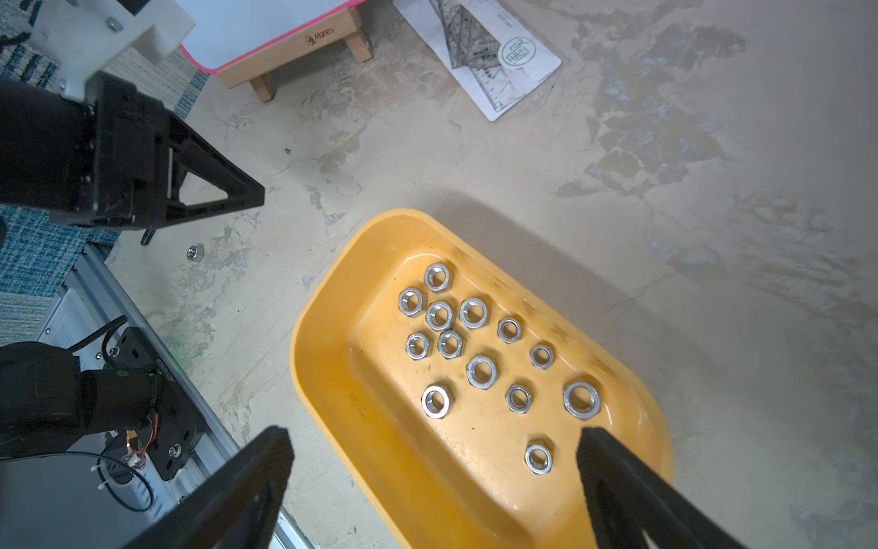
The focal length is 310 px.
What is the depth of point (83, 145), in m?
0.149
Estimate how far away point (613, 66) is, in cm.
27.1
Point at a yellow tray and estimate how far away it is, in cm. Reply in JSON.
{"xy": [443, 475], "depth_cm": 24.8}
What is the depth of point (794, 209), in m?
0.209
